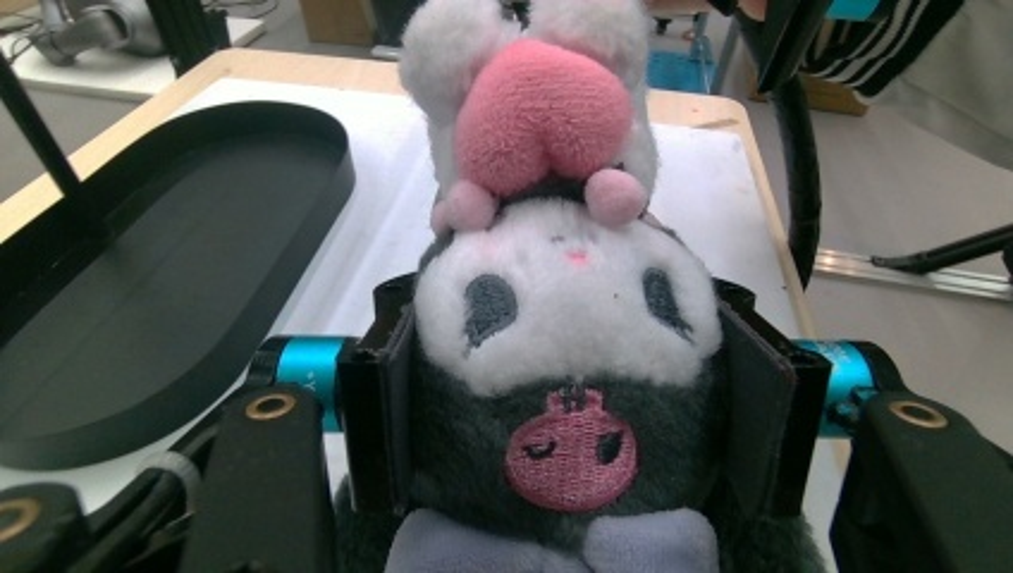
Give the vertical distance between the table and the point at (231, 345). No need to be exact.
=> ~2 centimetres
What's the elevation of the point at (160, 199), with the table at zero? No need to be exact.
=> ~0 centimetres
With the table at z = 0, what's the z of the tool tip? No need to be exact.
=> ~15 centimetres
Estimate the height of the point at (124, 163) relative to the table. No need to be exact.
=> ~3 centimetres
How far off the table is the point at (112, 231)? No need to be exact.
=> ~0 centimetres
